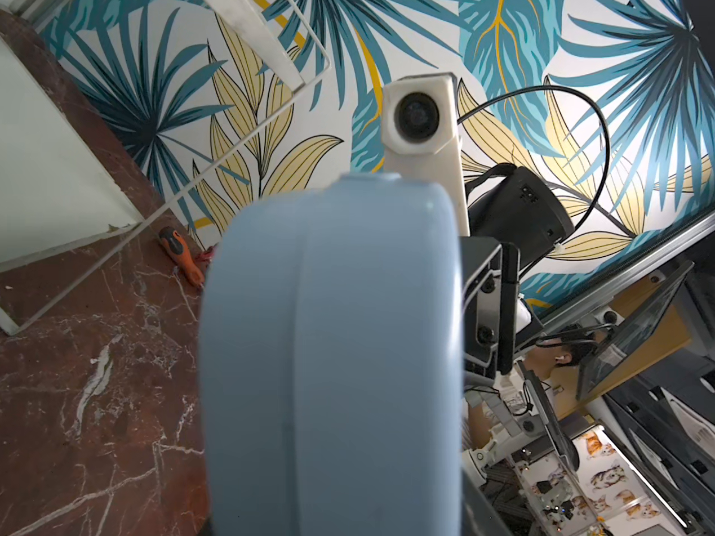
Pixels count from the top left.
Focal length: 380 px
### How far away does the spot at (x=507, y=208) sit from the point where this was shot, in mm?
254

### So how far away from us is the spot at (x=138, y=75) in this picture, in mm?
695

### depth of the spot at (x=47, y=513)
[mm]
287

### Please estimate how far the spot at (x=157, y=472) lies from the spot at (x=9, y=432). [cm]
13.9

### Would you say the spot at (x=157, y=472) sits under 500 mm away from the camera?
yes

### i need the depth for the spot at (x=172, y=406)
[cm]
45.2

